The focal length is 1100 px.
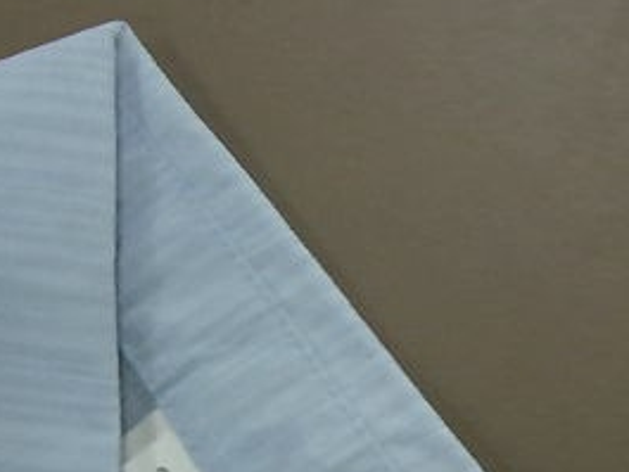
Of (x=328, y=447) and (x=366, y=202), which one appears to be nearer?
(x=328, y=447)

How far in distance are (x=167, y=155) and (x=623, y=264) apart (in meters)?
0.091

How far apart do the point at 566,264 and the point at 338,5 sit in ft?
0.249

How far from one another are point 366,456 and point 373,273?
0.038m

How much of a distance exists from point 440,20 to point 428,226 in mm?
47

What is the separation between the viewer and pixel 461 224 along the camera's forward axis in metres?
0.210

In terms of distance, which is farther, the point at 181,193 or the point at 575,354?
the point at 181,193

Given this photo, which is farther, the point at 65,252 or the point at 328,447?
the point at 65,252

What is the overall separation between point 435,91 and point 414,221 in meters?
0.029

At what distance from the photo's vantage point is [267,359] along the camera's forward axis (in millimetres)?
200

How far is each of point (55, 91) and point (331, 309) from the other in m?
0.074

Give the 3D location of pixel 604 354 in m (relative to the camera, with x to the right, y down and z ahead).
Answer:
(0.053, 0.022, 0.195)

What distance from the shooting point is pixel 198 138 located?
220 mm

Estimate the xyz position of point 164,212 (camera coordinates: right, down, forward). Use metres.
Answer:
(-0.029, -0.004, 0.216)

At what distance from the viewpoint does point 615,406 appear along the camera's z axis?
0.192m

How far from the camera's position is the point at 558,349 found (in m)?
0.197

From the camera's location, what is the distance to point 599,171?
0.681 ft

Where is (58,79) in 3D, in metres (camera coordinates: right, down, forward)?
(-0.051, -0.031, 0.228)

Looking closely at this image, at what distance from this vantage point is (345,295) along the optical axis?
0.210 m

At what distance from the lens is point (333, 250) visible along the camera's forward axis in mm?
214

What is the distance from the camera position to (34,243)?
0.711ft
